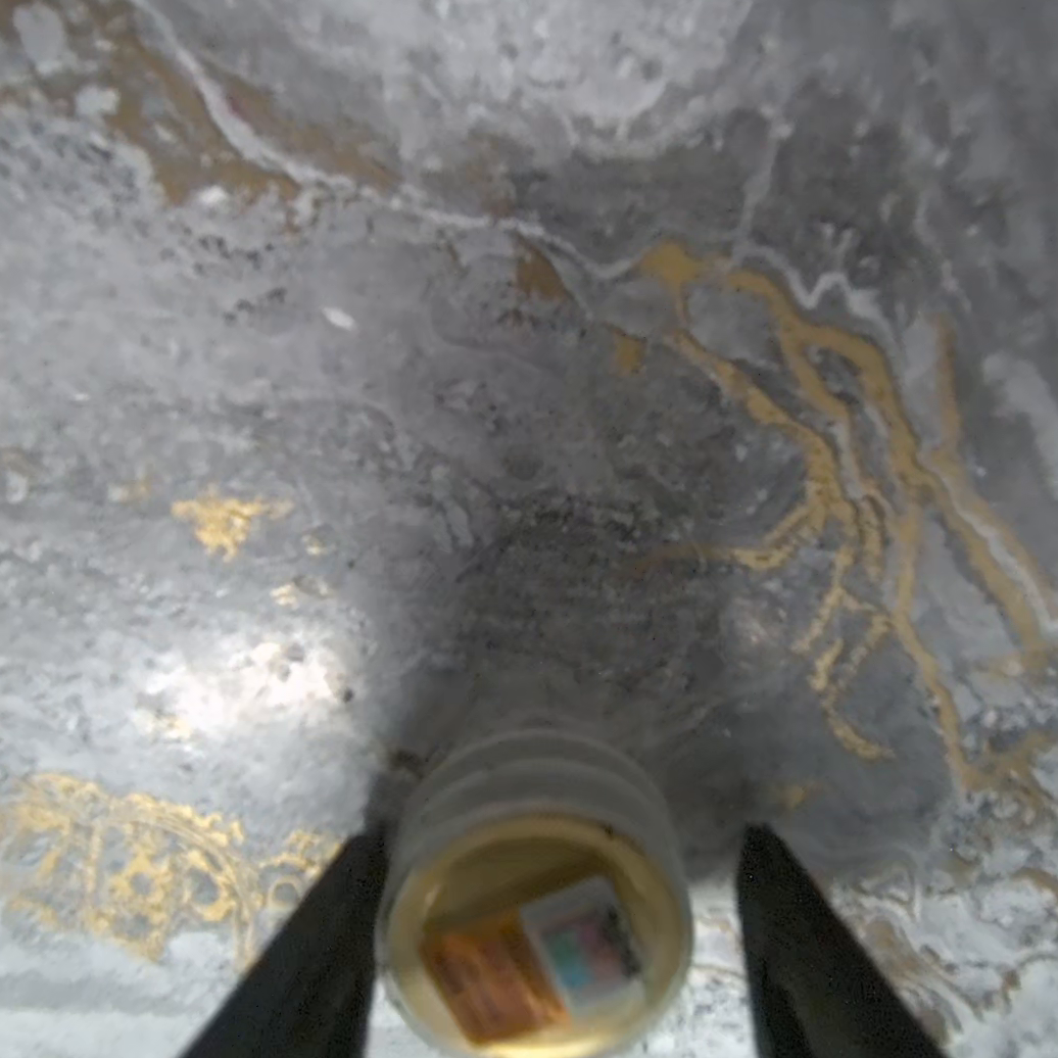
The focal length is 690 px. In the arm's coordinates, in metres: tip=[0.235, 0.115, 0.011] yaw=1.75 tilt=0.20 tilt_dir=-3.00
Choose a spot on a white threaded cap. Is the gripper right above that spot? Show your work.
White threaded cap: at (533, 936)
Spot straight below the gripper: (556, 874)
Gap right in the picture ≈ -0.003 m
Gap up in the picture ≈ 0.002 m
Picture right, in the arm's axes = (cos(yaw), sin(yaw)) = (cos(1.75), sin(1.75)) = (-0.178, 0.984)
Picture up, in the arm's axes = (-sin(yaw), cos(yaw)) = (-0.984, -0.178)
Move = gap right × picture right + gap up × picture up = -0.003 × (-0.178, 0.984) + 0.002 × (-0.984, -0.178) = (-0.001, -0.003) m
New position = tip + move = (0.235, 0.115) + (-0.001, -0.003) = (0.234, 0.112) m
Length of the move = √((-0.001)² + (-0.003)²) = 0.003 m
Lined up (within 0.02 m)? 0.003 < 0.02, so yes
